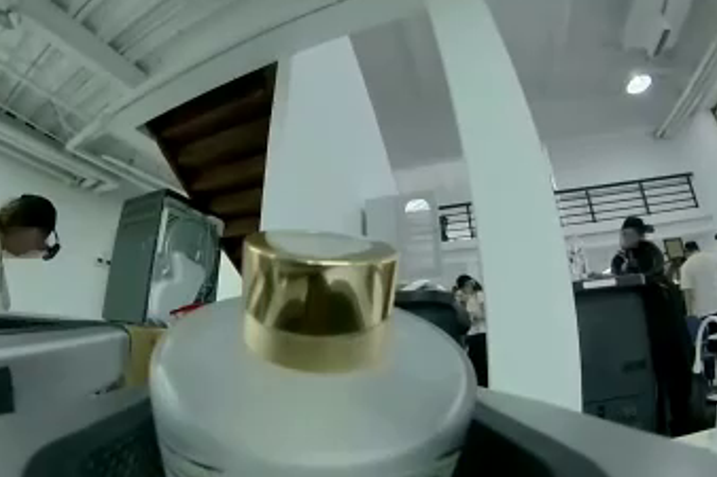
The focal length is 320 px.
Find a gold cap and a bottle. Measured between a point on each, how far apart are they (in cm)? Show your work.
Gold cap: pixel (317, 293), depth: about 5.6 cm
Bottle: pixel (310, 410), depth: about 5.3 cm
Difference across the image: about 2.1 cm
Depth difference = 5.6 - 5.3 = 0.3 cm
Total distance = sqrt(difference across the image^2 + depth difference^2) = sqrt(2.1^2 + 0.3^2) = 2.1 cm
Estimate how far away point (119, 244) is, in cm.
197.6
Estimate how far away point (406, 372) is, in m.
0.06
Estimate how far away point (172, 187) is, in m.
3.18
